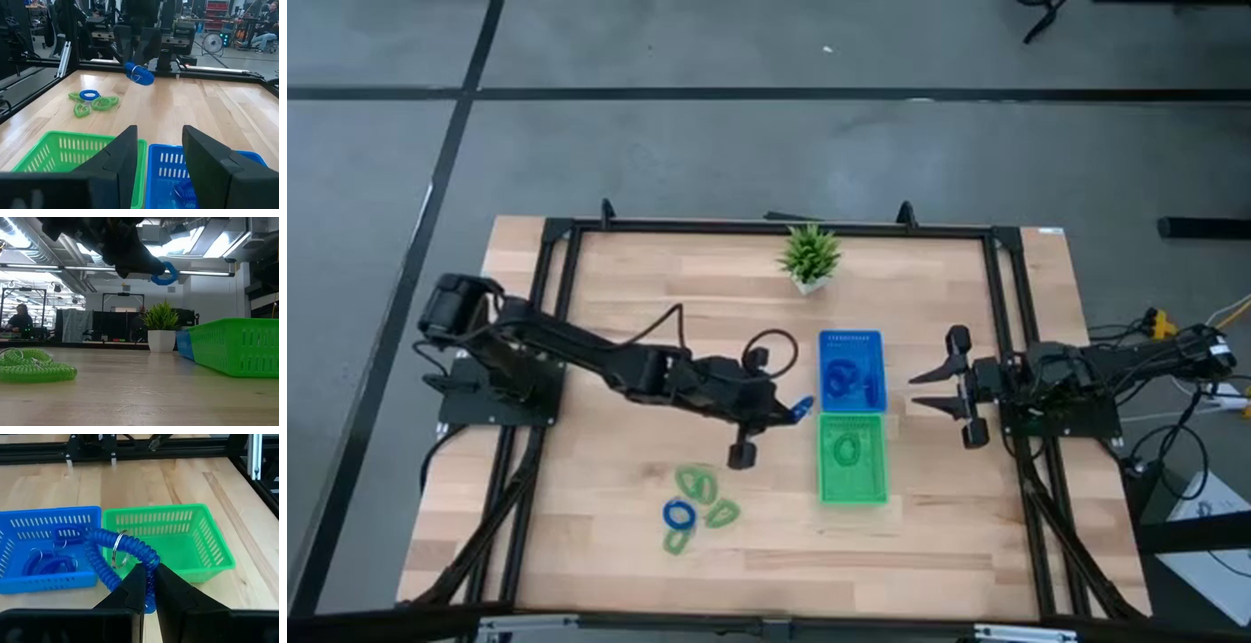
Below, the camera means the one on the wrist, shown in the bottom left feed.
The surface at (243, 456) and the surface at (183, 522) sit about 335 millimetres from each other.
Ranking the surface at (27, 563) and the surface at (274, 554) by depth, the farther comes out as the surface at (274, 554).
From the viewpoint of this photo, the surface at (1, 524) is 259 millimetres away.
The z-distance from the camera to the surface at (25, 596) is 239 millimetres.
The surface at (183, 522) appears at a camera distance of 300 millimetres.
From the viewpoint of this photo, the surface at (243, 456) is 493 millimetres away.
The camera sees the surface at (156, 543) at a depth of 300 millimetres.
